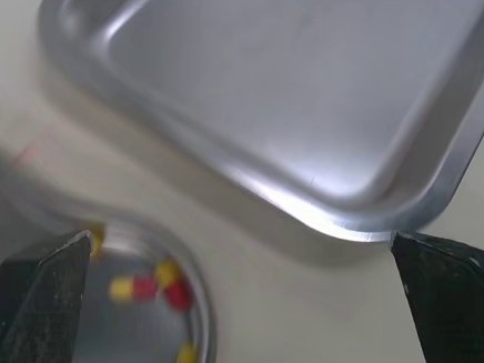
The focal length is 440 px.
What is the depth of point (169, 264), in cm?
17.5
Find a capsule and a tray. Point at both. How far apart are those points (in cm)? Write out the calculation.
Capsule: pixel (173, 283), depth ≈ 17.2 cm
Tray: pixel (339, 86), depth ≈ 22.8 cm
Gap in the image plane ≈ 12.4 cm
Depth gap = 22.8 - 17.2 = 5.6 cm
Distance = √(gap in the image plane² + depth gap²) = √(12.4² + 5.6²) = 13.6 cm
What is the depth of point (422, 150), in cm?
20.6
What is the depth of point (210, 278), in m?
0.18
